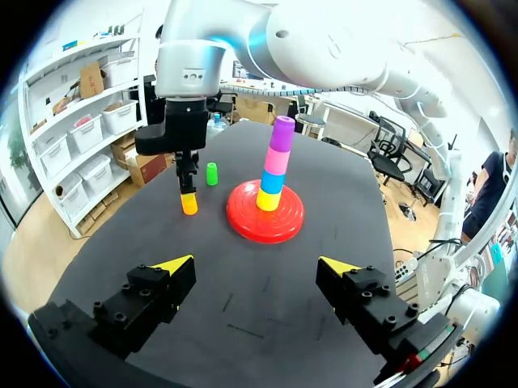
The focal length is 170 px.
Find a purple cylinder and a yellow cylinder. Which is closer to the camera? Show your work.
Purple cylinder: pixel (281, 139), depth ~ 26.6 cm
Yellow cylinder: pixel (267, 202), depth ~ 35.0 cm
Compare the depths: 26.6 < 35.0
Closer: purple cylinder
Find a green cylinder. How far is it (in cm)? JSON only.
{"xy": [211, 166], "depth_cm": 42.2}
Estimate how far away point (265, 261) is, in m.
0.300
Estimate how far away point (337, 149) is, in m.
0.774
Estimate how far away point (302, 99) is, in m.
1.718
